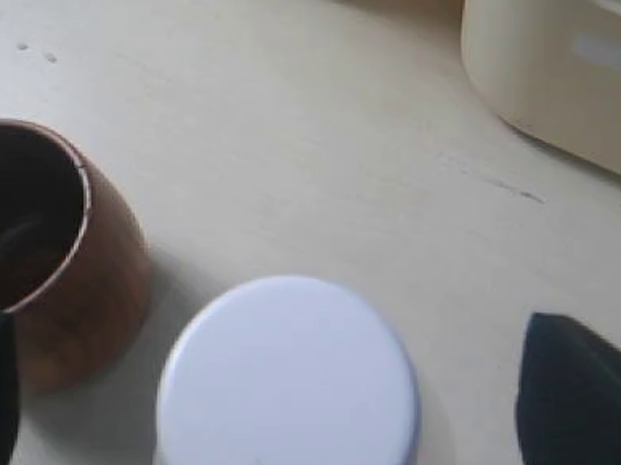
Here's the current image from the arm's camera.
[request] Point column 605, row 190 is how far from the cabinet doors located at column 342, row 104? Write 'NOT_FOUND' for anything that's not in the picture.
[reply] NOT_FOUND
[request] Is point column 393, row 64 nearer to the camera than point column 106, row 257, or the other way round?
[reply] point column 106, row 257
[request] Distance of point column 231, row 348 from the lens?
[reply] roughly 12.2 centimeters
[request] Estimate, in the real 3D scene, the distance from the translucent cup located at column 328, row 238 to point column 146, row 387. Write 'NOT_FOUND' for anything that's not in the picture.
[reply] NOT_FOUND
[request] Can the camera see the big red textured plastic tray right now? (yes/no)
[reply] no
